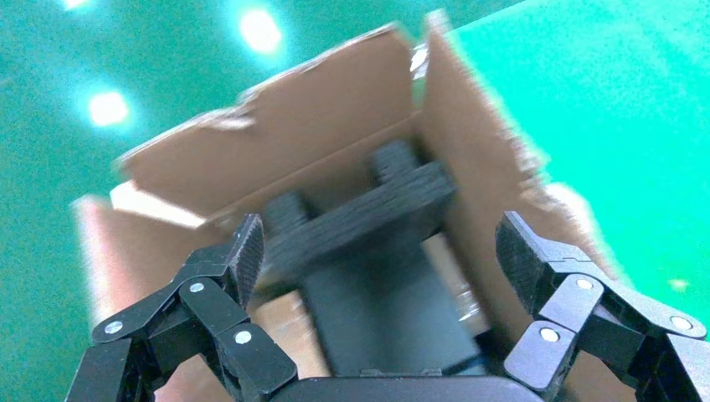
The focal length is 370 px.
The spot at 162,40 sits 19.6in from the camera.
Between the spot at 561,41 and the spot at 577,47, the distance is 0.8in.
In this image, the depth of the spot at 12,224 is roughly 18.2in.
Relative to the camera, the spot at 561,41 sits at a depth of 17.2in.
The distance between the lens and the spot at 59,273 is 17.5in.
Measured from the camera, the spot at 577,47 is 17.1in away.
